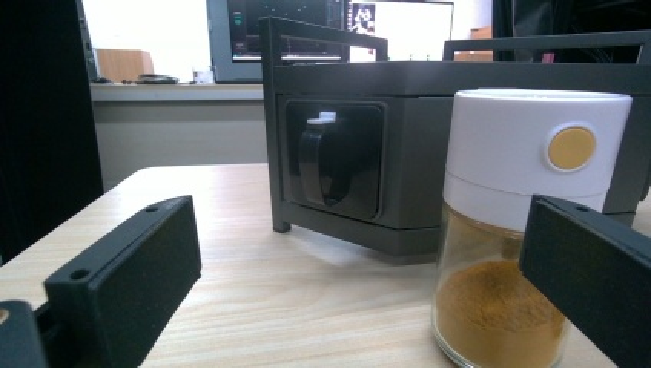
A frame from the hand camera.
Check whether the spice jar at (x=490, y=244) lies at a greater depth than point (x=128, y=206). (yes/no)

no

